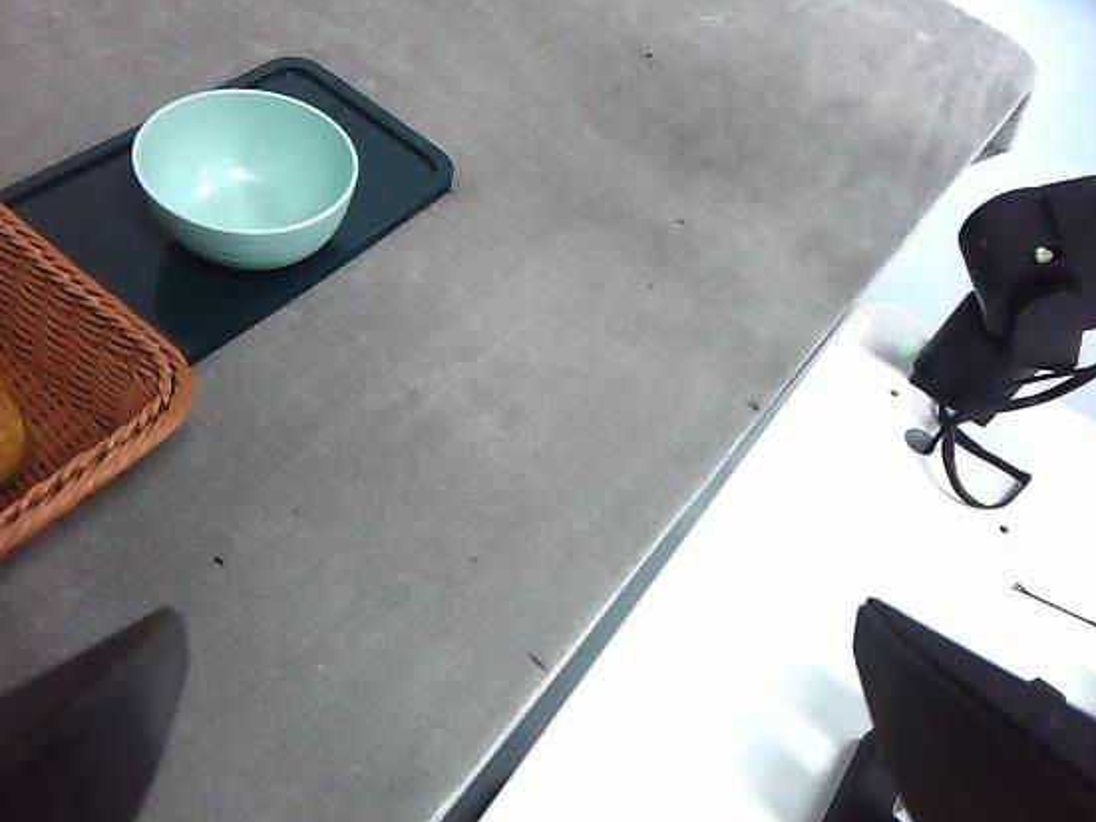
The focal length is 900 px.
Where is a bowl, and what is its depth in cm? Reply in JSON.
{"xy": [245, 172], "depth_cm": 55.9}
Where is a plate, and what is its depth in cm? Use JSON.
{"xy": [380, 154], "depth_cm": 61.5}
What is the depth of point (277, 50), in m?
0.663
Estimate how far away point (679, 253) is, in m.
0.622
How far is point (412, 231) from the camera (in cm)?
58.3
